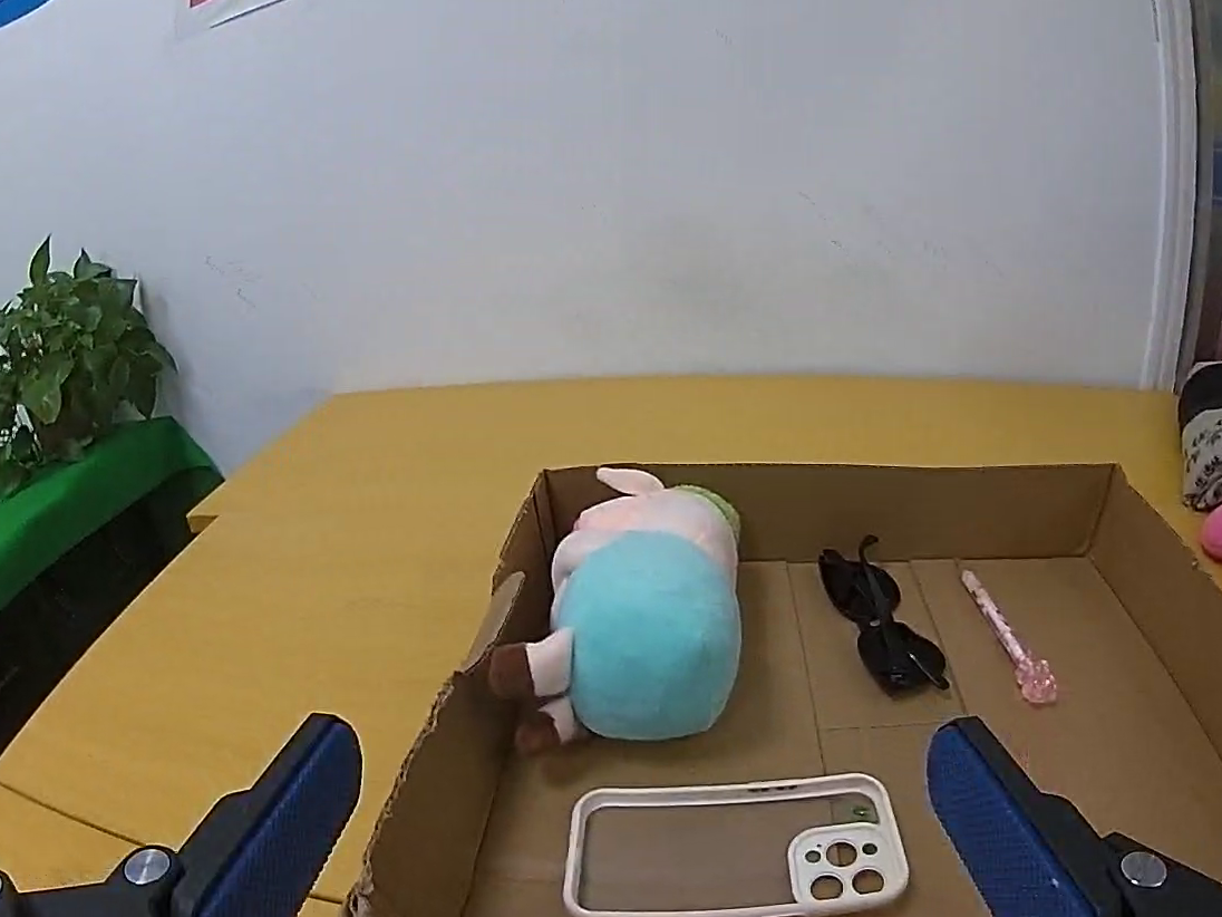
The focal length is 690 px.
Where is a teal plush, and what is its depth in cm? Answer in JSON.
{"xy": [651, 608], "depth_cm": 32.3}
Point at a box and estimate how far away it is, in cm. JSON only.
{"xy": [1171, 684], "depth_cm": 35.1}
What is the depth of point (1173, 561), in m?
0.37
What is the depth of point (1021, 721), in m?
0.35
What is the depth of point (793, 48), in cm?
72.2
